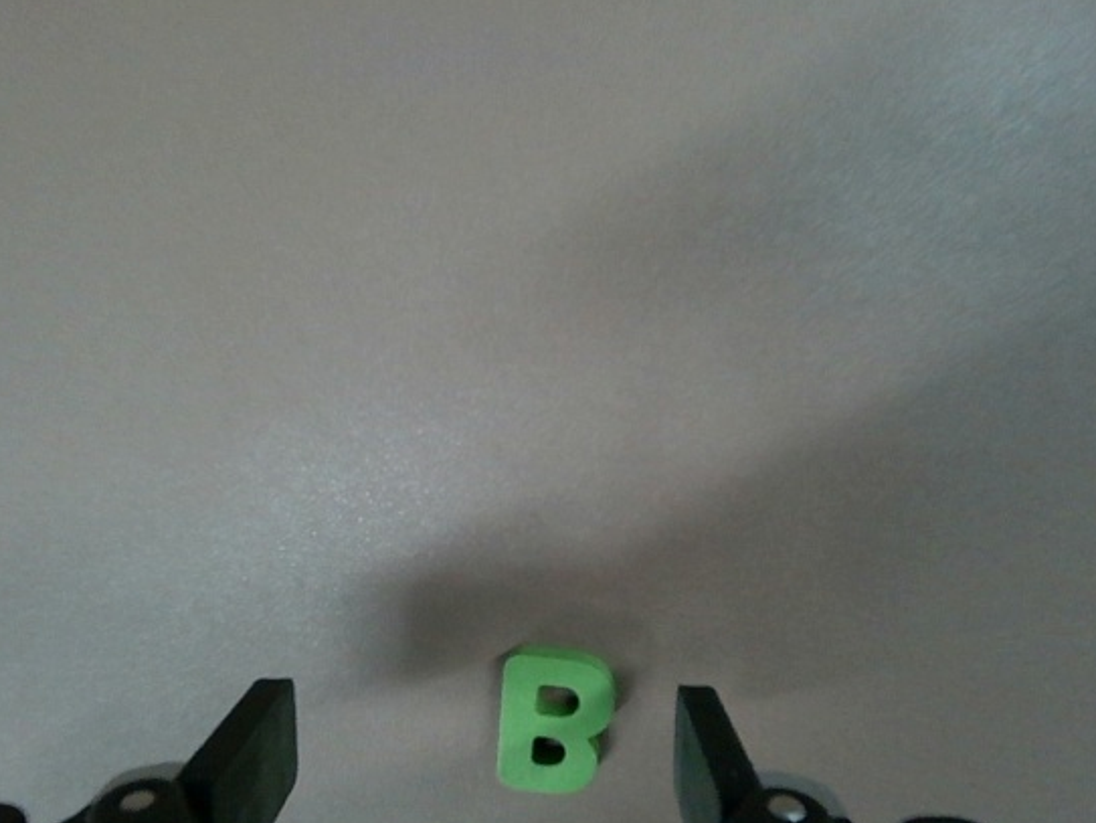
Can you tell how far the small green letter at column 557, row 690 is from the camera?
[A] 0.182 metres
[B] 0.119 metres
A
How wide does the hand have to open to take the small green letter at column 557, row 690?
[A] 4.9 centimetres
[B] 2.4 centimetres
B
